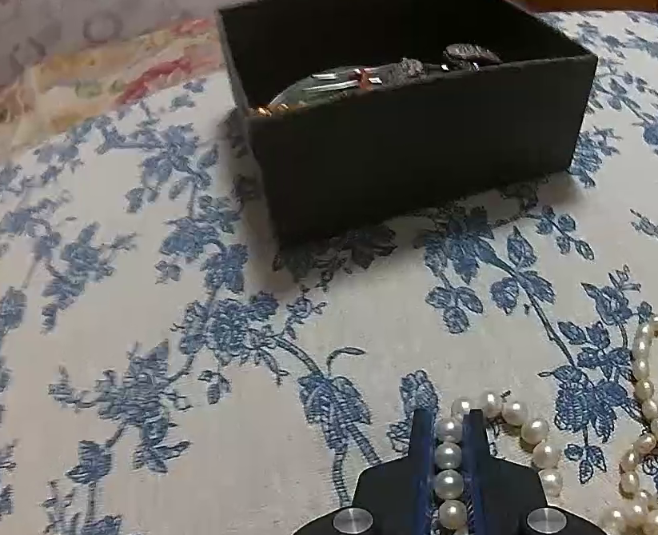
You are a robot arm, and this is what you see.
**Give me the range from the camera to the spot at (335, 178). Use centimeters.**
about 16.0 centimeters

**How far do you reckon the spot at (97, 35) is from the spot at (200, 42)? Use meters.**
about 0.936 meters

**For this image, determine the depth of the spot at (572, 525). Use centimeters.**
about 6.6 centimeters

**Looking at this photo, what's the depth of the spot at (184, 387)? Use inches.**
about 5.8 inches

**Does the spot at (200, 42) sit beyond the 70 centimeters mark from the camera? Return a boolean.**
true

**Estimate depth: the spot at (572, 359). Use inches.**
about 5.3 inches

